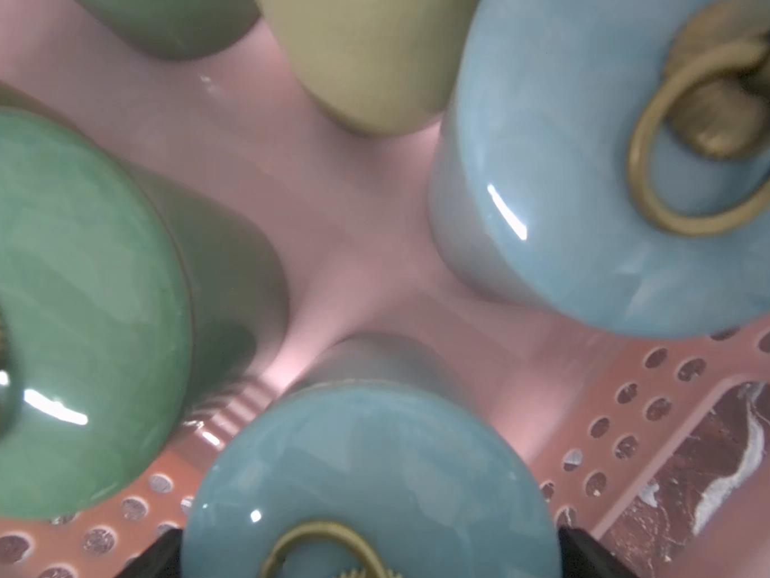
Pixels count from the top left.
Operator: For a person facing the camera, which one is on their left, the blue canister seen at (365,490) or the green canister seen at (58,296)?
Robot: the blue canister
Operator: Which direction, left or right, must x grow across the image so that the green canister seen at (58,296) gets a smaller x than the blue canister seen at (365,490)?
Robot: right
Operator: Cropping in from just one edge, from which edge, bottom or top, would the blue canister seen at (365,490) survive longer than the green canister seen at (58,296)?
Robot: top
